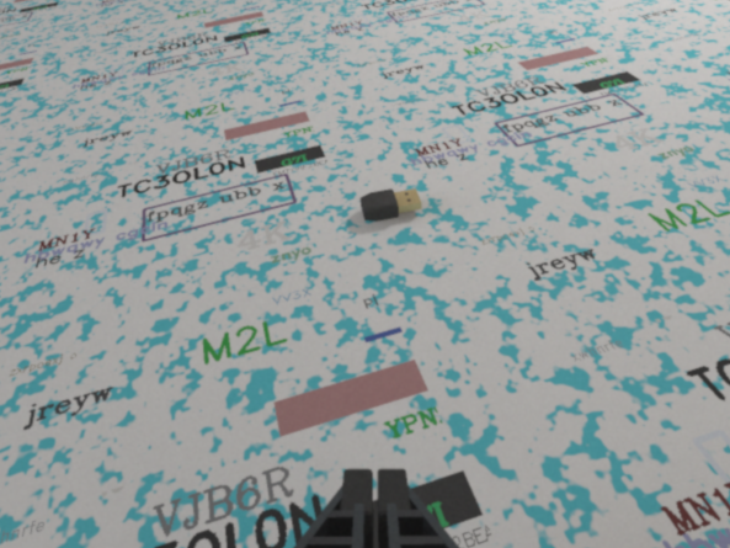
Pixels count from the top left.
The USB stick at x=389, y=203 lies at roughly 25 cm from the camera.
The z-distance from the camera to the surface at x=671, y=173 is 26 cm.
Looking through the camera, the surface at x=506, y=54 is about 37 cm away.
The depth of the surface at x=694, y=281 is 21 cm.
The estimated depth of the surface at x=155, y=110 from the camera is 36 cm.
Judging by eye, the surface at x=582, y=74 is 34 cm from the camera.
The surface at x=601, y=367 lies at roughly 18 cm from the camera.
